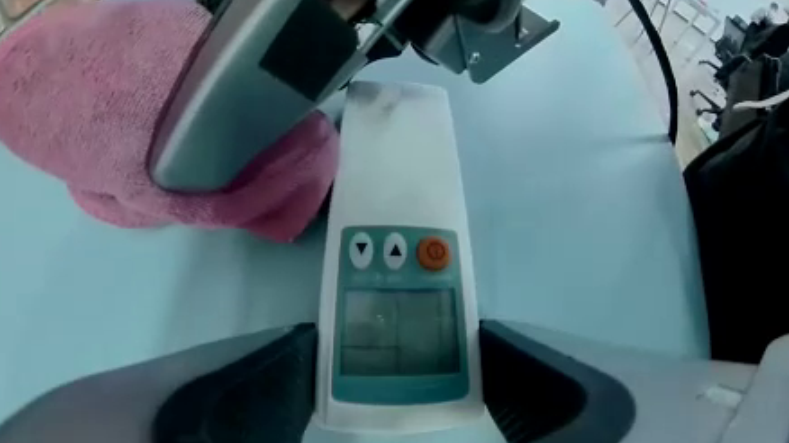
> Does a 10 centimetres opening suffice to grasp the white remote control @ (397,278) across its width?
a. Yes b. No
a
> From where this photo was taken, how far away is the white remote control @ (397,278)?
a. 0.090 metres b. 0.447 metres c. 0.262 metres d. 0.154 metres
a
